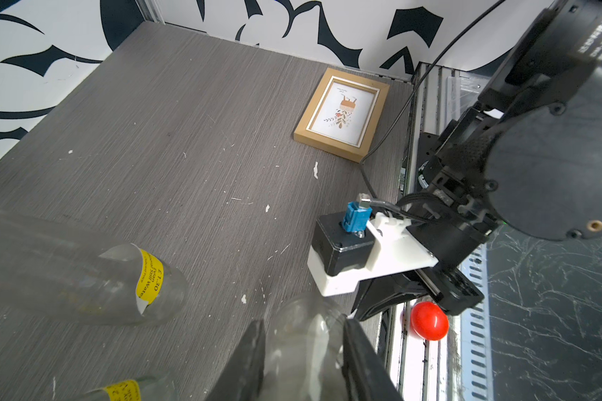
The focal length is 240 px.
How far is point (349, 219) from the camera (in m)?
0.14
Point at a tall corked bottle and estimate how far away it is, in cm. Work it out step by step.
Location: (62, 271)
Edge pixels: (55, 317), (75, 228)
Span in the image = sqrt((75 - 55)^2 + (317 - 228)^2) = 91 px
True span: about 6.7 cm
Depth = focal length * true span / span in the image = 240 * 6.7 / 91 = 17.7 cm
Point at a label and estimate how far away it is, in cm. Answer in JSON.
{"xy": [149, 287], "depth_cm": 23.7}
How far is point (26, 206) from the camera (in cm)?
38.8
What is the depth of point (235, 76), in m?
0.54
